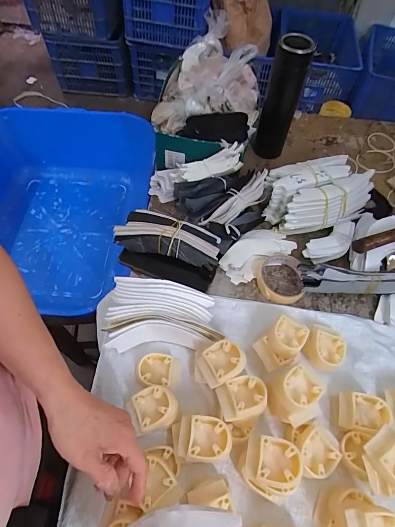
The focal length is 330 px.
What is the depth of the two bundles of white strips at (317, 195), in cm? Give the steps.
Opposite edges: (264, 208), (373, 186)
Actual size ≈ 21.3 cm
Apparent size = √((373 - 264)² + (208 - 186)²) = 111 px
Distance from the camera = focal length × actual size / apparent size = 330 × 21.3 / 111 = 63.3 cm
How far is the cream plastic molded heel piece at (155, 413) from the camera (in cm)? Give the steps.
Opposite edges: (131, 419), (176, 400)
Actual size ≈ 6.5 cm
Apparent size = √((176 - 131)² + (419 - 400)²) = 49 px
Distance from the camera = focal length × actual size / apparent size = 330 × 6.5 / 49 = 43.8 cm
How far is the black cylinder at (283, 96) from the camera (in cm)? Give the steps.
Opposite edges: (300, 33), (260, 157)
Actual size ≈ 26.0 cm
Apparent size = √((300 - 260)² + (157 - 33)²) = 130 px
Distance from the camera = focal length × actual size / apparent size = 330 × 26.0 / 130 = 66.0 cm
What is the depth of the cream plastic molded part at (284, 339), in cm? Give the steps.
Opposite edges: (305, 325), (265, 367)
Actual size ≈ 8.5 cm
Apparent size = √((305 - 265)² + (367 - 325)²) = 58 px
Distance from the camera = focal length × actual size / apparent size = 330 × 8.5 / 58 = 48.4 cm
